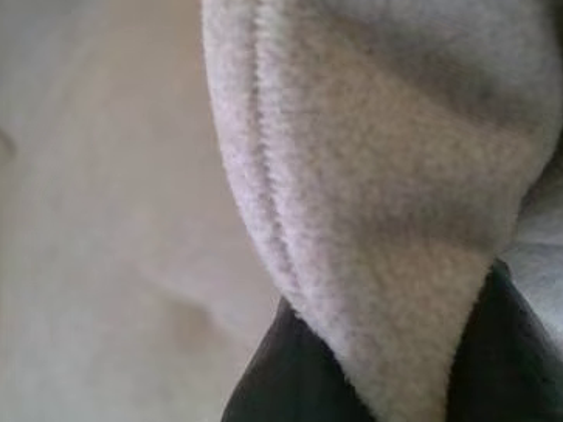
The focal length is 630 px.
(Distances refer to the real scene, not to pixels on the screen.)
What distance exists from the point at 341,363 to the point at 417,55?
0.097 feet

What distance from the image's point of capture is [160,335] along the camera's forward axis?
628 millimetres

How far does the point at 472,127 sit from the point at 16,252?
873 mm

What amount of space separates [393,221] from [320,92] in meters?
0.013

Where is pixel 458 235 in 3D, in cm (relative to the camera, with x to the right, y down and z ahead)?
(1.7, 0.2, 6.1)

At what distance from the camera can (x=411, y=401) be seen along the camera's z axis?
58 mm

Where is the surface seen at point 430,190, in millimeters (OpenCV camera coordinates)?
(14, -2, 59)

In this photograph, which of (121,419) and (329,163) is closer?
(329,163)

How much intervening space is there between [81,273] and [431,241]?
0.726m

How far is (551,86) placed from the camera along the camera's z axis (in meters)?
0.061

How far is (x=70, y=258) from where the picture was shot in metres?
0.762

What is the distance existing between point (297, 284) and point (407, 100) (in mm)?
20

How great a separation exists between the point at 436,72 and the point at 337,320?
0.025 m

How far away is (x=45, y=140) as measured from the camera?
2.714 ft

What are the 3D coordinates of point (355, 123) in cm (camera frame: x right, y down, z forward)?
(0.7, -0.8, 5.6)

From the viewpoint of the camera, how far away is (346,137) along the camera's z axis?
0.056 m

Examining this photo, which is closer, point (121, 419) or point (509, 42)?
point (509, 42)

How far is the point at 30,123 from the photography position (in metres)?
0.858

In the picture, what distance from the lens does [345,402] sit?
0.185ft

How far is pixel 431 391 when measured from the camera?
0.058 metres

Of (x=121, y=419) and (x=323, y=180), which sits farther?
(x=121, y=419)
